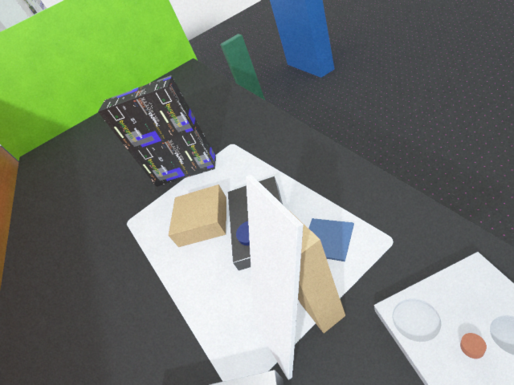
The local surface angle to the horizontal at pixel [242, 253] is 0 deg.
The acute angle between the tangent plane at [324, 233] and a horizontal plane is 0 deg.
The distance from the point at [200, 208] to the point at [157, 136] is 17.8 cm.
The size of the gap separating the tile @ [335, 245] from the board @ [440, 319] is 7.5 cm.
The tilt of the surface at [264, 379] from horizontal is 0 deg.
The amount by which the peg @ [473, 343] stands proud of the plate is 1.1 cm.
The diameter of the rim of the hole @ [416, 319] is 4.7 cm.
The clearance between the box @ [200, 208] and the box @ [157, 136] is 9.5 cm.
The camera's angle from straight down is 48 deg.
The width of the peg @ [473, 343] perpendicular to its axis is 2.0 cm.
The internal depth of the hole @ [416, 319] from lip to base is 0.7 cm.
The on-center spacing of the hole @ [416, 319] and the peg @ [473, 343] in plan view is 5.3 cm.
